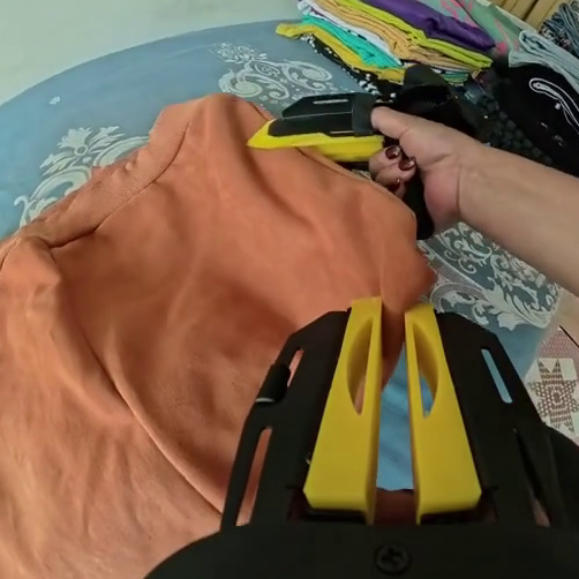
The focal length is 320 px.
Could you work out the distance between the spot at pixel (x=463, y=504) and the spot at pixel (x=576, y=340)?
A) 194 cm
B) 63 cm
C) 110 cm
A
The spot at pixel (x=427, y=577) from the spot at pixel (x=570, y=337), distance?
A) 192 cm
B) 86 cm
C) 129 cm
A
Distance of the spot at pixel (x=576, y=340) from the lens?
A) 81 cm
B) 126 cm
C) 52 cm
B
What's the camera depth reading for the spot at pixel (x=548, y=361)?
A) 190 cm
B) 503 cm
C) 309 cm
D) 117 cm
D
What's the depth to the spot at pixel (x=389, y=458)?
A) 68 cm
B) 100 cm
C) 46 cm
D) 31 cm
D
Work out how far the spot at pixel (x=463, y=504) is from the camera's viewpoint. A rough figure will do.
5 cm
